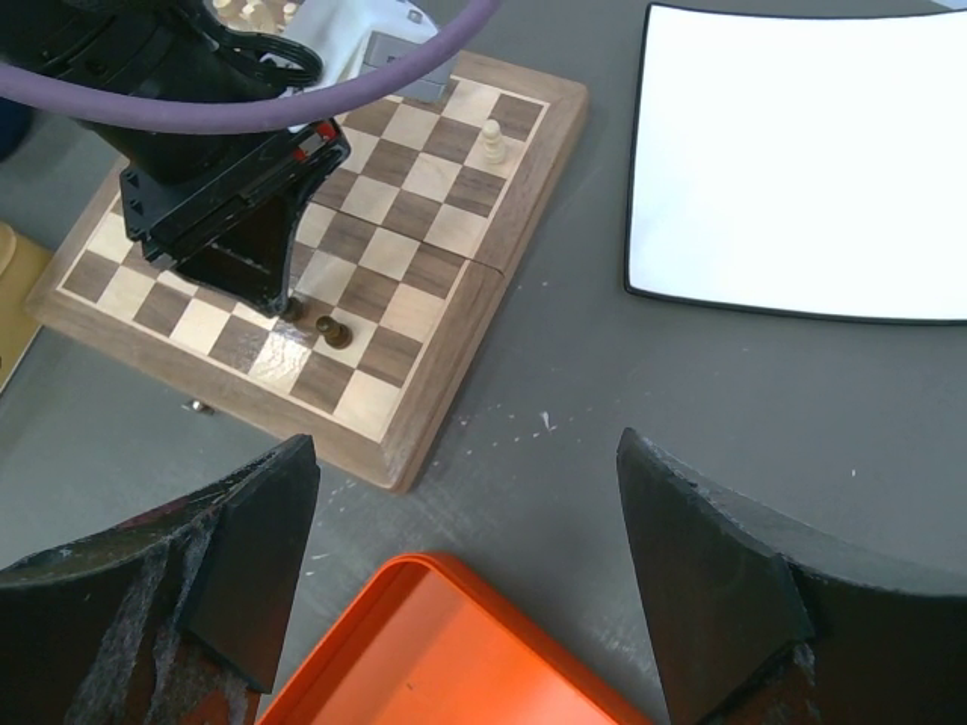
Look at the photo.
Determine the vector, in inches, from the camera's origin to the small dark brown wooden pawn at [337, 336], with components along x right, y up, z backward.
(-3.3, 0.7, -13.6)

